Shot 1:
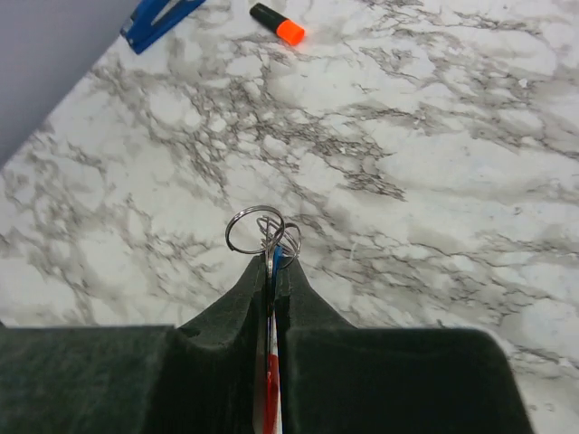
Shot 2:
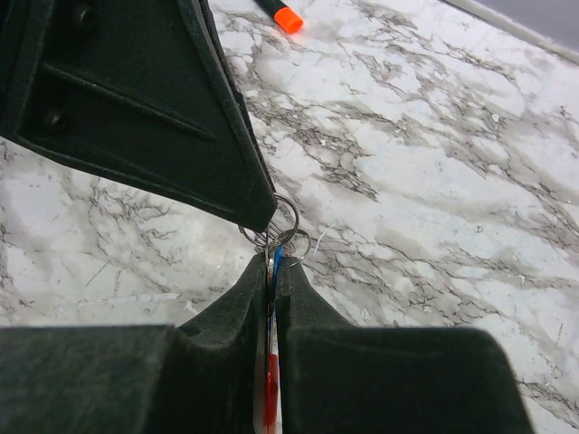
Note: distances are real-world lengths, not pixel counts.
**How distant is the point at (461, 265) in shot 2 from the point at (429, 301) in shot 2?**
The actual distance between the point at (429, 301) in shot 2 and the point at (461, 265) in shot 2 is close to 5.0 cm.

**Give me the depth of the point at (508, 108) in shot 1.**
The camera sees the point at (508, 108) in shot 1 at a depth of 37.3 cm.

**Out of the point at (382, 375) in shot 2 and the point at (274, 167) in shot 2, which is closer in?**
Of the point at (382, 375) in shot 2 and the point at (274, 167) in shot 2, nearest the camera position is the point at (382, 375) in shot 2.

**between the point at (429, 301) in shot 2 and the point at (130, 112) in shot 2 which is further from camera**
Of the point at (429, 301) in shot 2 and the point at (130, 112) in shot 2, the one farther from the camera is the point at (429, 301) in shot 2.

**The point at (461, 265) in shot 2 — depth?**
The point at (461, 265) in shot 2 appears at a camera distance of 33.5 cm.

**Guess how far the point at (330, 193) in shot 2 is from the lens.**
The camera is separated from the point at (330, 193) in shot 2 by 37.1 cm.

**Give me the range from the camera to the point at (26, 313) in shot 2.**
The distance between the camera and the point at (26, 313) in shot 2 comes out to 32.3 cm.

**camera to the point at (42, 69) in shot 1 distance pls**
In camera coordinates, the point at (42, 69) in shot 1 has a depth of 56.4 cm.

